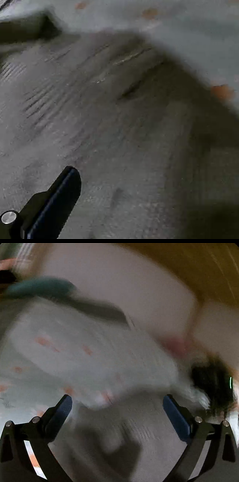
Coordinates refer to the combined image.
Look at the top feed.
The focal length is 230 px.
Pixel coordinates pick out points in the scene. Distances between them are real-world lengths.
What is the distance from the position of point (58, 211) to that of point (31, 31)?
1.106 ft

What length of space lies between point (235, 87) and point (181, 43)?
3.14 inches

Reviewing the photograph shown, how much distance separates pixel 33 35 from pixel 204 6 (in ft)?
0.889

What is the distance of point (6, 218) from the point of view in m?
0.078

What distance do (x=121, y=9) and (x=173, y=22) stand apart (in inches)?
3.37

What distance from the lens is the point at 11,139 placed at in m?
0.214

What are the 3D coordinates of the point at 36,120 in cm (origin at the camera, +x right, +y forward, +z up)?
(-8.3, 21.7, -0.2)

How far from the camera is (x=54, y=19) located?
362 mm

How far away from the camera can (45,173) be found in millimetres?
185

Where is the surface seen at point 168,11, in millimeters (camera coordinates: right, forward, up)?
(56, 254, 134)

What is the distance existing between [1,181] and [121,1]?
0.271 metres

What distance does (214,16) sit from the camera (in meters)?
0.224

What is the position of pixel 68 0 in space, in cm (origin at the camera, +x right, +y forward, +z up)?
(-10.1, 35.9, 20.3)

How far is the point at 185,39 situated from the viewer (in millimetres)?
239

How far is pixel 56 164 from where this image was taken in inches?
7.35

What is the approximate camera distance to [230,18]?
0.214 meters

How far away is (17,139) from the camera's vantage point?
0.695 feet

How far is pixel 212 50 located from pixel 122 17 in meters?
0.135
